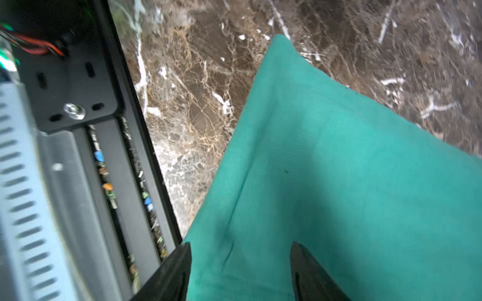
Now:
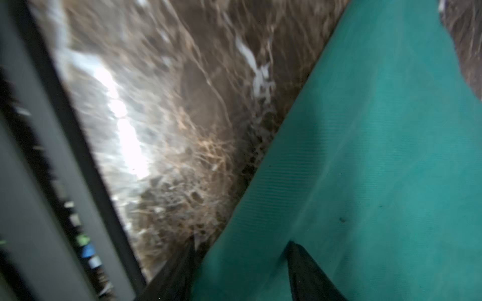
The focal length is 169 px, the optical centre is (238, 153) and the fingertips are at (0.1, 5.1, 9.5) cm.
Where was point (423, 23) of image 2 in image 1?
[297, 68]
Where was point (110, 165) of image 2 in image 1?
[160, 151]
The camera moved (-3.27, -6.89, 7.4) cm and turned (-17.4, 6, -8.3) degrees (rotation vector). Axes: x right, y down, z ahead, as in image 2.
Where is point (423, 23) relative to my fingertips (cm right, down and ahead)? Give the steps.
Same point in image 1: (297, 68)
Lens distortion: small
Corrected for the turn = (297, 68) rotated by (17.4, -6, 8.3) degrees = (306, 6)
Disparity in x = 306 - 423 = -117 px
Pixels from centre = 306 - 238 = 68 px
Depth = (focal length * move right - pixels from centre * move ahead) / disparity = (169 * (-3.27) - 68 * 7.4) / (-117) = (-552.63 - 503.2) / (-117) = -1055.83 / (-117) = 9.0 cm
Right of the camera: about 9.8 cm
Down from the camera: about -6.6 cm
From the fingertips = (right, down, depth) - fingertips = (9.8, -6.6, 9.0) - (0.1, 5.1, 9.5) = (9.7, -11.7, -0.5) cm
Between the fingers? no
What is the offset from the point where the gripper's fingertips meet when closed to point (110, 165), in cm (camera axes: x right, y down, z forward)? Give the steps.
Same point in image 1: (160, 151)
Lens distortion: small
Corrected for the turn = (160, 151) rotated by (17.4, -6, 8.3) degrees = (137, 82)
Disparity in y = 82 - 165 = -83 px
Pixels from centre = 82 - 153 = -71 px
Depth = (focal length * move down - pixels from centre * move ahead) / disparity = (169 * (-6.89) - (-71) * 7.4) / (-83) = (-1164.41 - (-525.4)) / (-83) = -639.01 / (-83) = 7.7 cm
Right of the camera = (x - centre x) * depth / focal length = (110 - 238) * 7.7 / 169 = -5.8 cm
Down from the camera = (y - centre y) * depth / focal length = (165 - 153) * 7.7 / 169 = 0.5 cm
From the fingertips = (right, down, depth) - fingertips = (-5.8, 0.5, 7.7) - (0.1, 5.1, 9.5) = (-5.9, -4.6, -1.8) cm
Between the fingers? no
